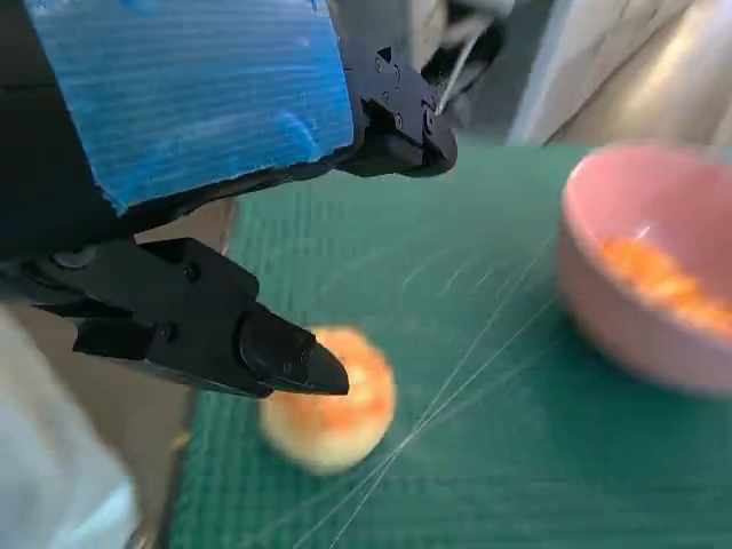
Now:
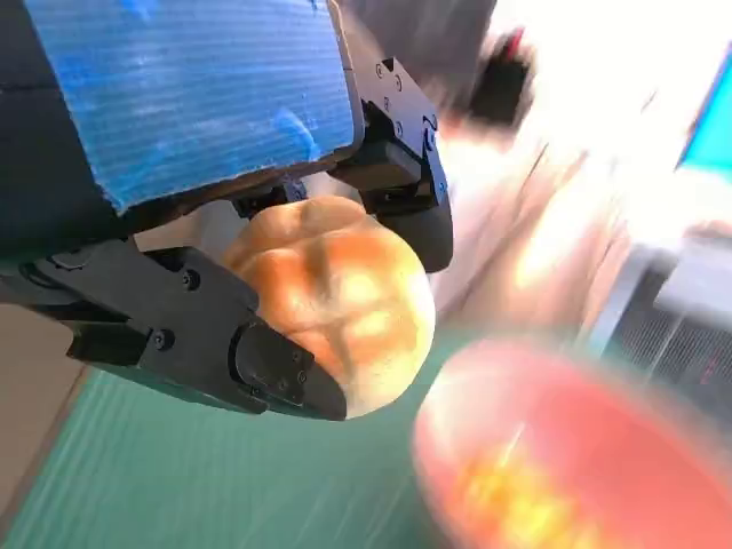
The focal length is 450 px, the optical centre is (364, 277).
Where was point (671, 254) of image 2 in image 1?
out of view
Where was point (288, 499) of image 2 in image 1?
[421, 279]
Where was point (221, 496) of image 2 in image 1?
[365, 274]
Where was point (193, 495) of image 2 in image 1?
[342, 272]
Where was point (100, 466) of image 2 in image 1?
[263, 247]
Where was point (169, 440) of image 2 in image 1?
[314, 231]
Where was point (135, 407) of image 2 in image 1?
[280, 204]
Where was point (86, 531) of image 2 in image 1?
[265, 291]
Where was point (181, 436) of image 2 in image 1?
[323, 228]
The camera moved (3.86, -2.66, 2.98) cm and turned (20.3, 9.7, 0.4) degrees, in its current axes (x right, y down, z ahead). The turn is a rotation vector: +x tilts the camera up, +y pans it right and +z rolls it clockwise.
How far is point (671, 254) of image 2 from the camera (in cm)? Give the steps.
In image 1: out of view, so can't triangulate
Estimated depth ≈ 89.2 cm
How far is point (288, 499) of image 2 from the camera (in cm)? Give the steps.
In image 1: (421, 279)
Lens distortion: small
Without the rotation = (421, 279) rotated by (-20.3, -9.7, -0.4) degrees = (346, 445)
Parallax in x = 346 - 288 = 58 px
Pixels from centre = 346 - 364 = -18 px
Depth = (focal length * move right - pixels from centre * move ahead) / parallax = (450 * 3.86 - (-18) * 2.98) / 58 = (1737 - (-53.64)) / 58 = 1790.64 / 58 = 30.9 cm
